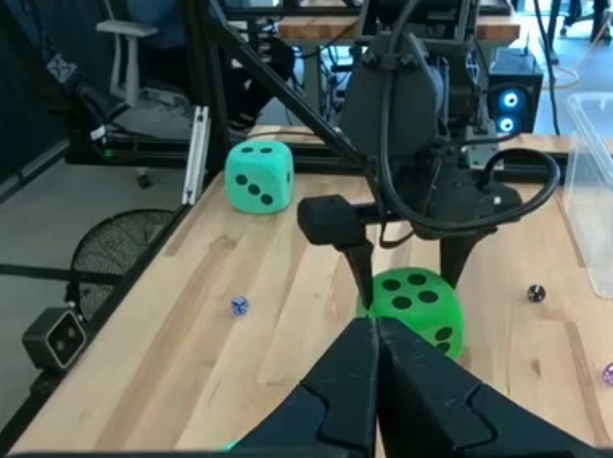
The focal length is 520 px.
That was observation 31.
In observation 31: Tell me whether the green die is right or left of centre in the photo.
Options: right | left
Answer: right
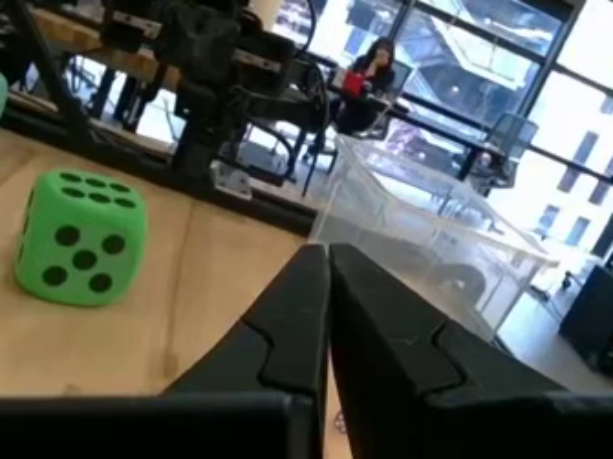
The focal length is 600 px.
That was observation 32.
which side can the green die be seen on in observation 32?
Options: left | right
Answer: left
